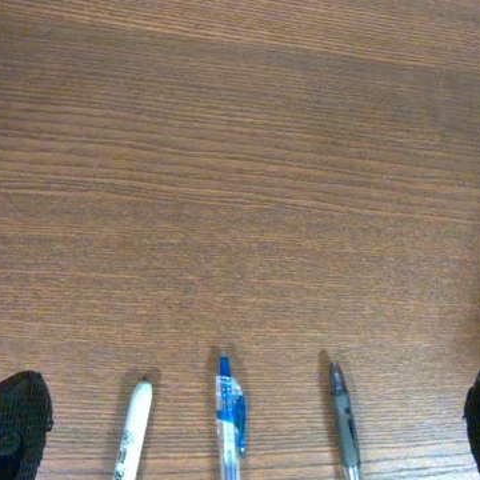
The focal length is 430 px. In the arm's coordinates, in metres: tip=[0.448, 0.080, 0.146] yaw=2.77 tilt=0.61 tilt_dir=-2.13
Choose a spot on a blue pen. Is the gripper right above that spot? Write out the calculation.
Blue pen: pixel (230, 394)
Where the gripper would land: (228, 338)
Gap right in the image ~ 0.001 m
Gap up in the image ~ -0.030 m
Image right, in the arm's axes = (cos(yaw), sin(yaw)) = (cos(2.77), sin(2.77)) = (-0.932, 0.363)
Image up, in the arm's axes = (-sin(yaw), cos(yaw)) = (-0.363, -0.932)
Move = gap right * image right + gap up * image up = 0.001 * (-0.932, 0.363) + (-0.030) * (-0.363, -0.932) = (0.010, 0.028) m
Goal = tip + move = (0.448, 0.080) + (0.010, 0.028) = (0.458, 0.108) m
Distance to move = sqrt(0.010**2 + 0.028**2) = 0.030 m
Lined up (within 0.02 m)? 0.030 >= 0.02, so no
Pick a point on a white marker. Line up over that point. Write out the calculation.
White marker: pixel (140, 399)
Where the gripper would land: (228, 338)
Gap right in the image ~ -0.047 m
Gap up in the image ~ -0.032 m
Image right, in the arm's axes = (cos(yaw), sin(yaw)) = (cos(2.77), sin(2.77)) = (-0.932, 0.363)
Image up, in the arm's axes = (-sin(yaw), cos(yaw)) = (-0.363, -0.932)
Move = gap right * image right + gap up * image up = -0.047 * (-0.932, 0.363) + (-0.032) * (-0.363, -0.932) = (0.055, 0.013) m
Goal = tip + move = (0.448, 0.080) + (0.055, 0.013) = (0.503, 0.093) m
Distance to move = sqrt(0.055**2 + 0.013**2) = 0.057 m
Lined up to begin with (within 0.02 m)? 0.057 >= 0.02, so no
